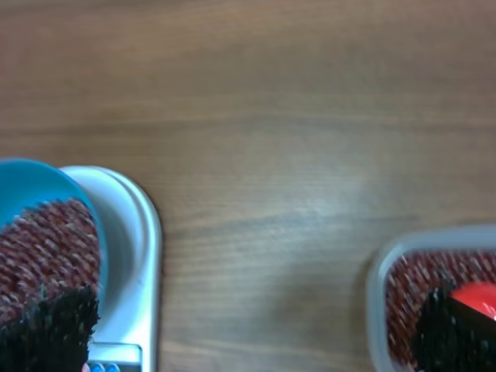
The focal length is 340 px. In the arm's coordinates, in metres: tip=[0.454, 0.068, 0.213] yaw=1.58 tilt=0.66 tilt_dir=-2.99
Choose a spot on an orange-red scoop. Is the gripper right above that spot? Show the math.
Orange-red scoop: pixel (484, 296)
Spot straight below the gripper: (288, 275)
Offset right in the image ≈ 0.144 m
Offset up in the image ≈ -0.012 m
Image right, in the arm's axes = (cos(yaw), sin(yaw)) = (cos(1.58), sin(1.58)) = (-0.009, 1.000)
Image up, in the arm's axes = (-sin(yaw), cos(yaw)) = (-1.000, -0.009)
Move = offset right * image right + offset up * image up = 0.144 * (-0.009, 1.000) + (-0.012) * (-1.000, -0.009) = (0.011, 0.144) m
Goal = tip + move = (0.454, 0.068) + (0.011, 0.144) = (0.465, 0.212) m
Length of the move = sqrt(0.011^2 + 0.144^2) = 0.144 m
Lined up (within 0.02 m)? 0.144 >= 0.02, so no
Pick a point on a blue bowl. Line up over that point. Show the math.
Blue bowl: pixel (6, 185)
Spot straight below the gripper: (288, 275)
Offset right in the image ≈ -0.225 m
Offset up in the image ≈ 0.072 m
Image right, in the arm's axes = (cos(yaw), sin(yaw)) = (cos(1.58), sin(1.58)) = (-0.009, 1.000)
Image up, in the arm's axes = (-sin(yaw), cos(yaw)) = (-1.000, -0.009)
Move = offset right * image right + offset up * image up = -0.225 * (-0.009, 1.000) + 0.072 * (-1.000, -0.009) = (-0.070, -0.226) m
Goal = tip + move = (0.454, 0.068) + (-0.070, -0.226) = (0.384, -0.158) m
Length of the move = sqrt((-0.070)^2 + (-0.226)^2) = 0.237 m
Lined up before moving (within 0.02 m)? 0.237 >= 0.02, so no
